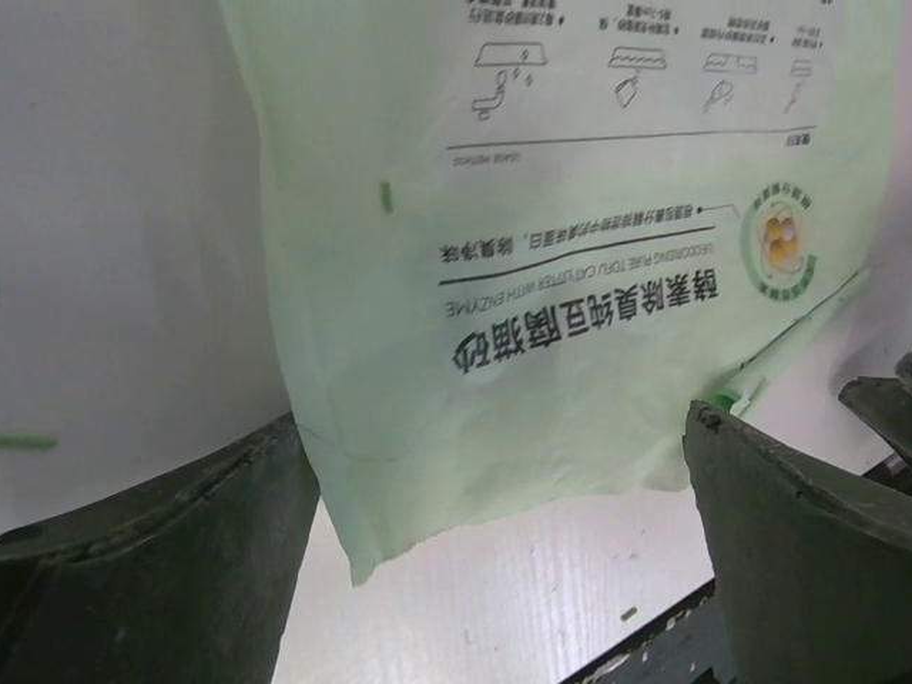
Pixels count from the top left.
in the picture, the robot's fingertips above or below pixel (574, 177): Below.
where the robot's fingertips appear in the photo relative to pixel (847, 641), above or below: Above.
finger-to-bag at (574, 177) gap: 0.076 m.
